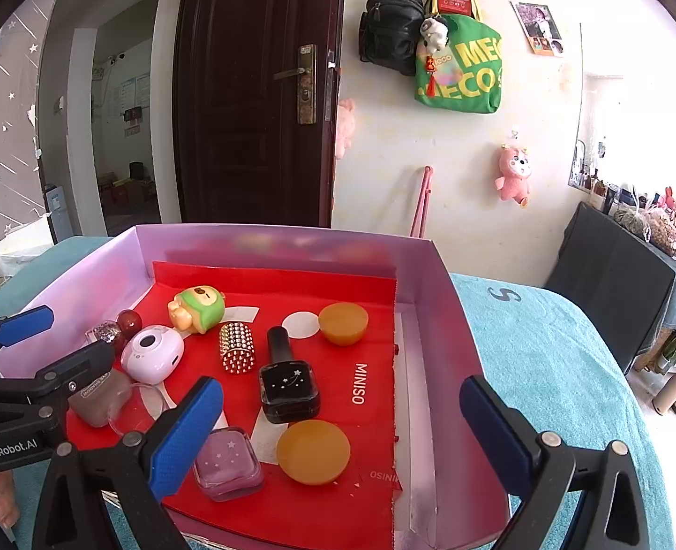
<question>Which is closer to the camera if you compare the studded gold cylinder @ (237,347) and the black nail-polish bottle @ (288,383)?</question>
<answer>the black nail-polish bottle</answer>
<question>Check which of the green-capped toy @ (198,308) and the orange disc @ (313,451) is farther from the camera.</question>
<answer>the green-capped toy</answer>
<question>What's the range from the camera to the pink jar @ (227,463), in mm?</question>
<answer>108 mm</answer>
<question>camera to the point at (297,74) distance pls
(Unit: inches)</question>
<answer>26.9 in</answer>
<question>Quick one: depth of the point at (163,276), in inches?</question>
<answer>10.3 in</answer>
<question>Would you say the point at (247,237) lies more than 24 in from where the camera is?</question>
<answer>no</answer>
